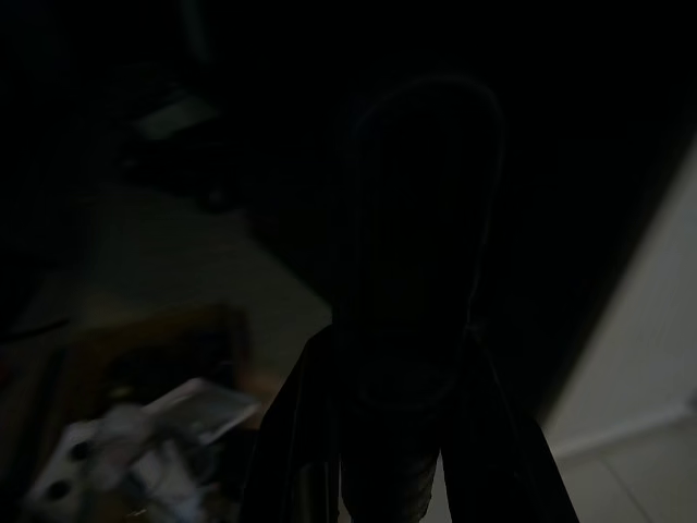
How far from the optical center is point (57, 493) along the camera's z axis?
2.071 ft

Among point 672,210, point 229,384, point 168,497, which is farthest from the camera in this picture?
point 229,384

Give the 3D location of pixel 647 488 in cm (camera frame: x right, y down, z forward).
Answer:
(54.3, 42.1, 80.7)

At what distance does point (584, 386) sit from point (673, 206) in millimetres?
315

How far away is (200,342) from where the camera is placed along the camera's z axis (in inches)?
34.73

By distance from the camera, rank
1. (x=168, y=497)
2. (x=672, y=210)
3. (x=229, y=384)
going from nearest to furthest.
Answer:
(x=672, y=210)
(x=168, y=497)
(x=229, y=384)

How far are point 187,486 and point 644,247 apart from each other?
0.628 m

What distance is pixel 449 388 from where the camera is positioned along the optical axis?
0.244 ft

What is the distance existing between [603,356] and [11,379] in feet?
3.728

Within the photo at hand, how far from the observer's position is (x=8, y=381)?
94.5 centimetres

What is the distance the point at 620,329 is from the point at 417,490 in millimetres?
573

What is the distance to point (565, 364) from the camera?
23.32 inches

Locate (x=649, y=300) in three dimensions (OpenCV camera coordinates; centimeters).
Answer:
(36.4, 5.1, 53.5)

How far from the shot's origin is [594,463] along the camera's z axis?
2.750ft

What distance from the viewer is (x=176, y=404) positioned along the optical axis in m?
0.742

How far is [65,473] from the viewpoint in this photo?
65.3 cm

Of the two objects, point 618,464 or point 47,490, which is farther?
point 618,464

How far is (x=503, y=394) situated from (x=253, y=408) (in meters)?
0.667

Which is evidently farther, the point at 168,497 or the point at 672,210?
the point at 168,497

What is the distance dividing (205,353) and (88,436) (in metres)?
0.235

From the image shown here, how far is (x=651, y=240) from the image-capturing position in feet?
1.491

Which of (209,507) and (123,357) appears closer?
(209,507)

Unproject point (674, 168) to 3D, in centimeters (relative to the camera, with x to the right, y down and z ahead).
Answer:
(29.1, -8.0, 39.5)
